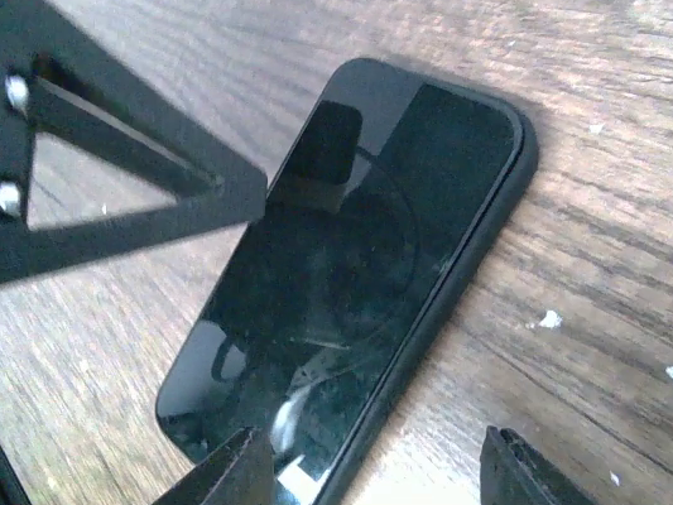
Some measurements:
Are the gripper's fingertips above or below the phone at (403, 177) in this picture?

Below

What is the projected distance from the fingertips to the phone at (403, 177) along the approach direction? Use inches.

Approximately 3.1 in

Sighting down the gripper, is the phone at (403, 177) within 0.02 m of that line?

No

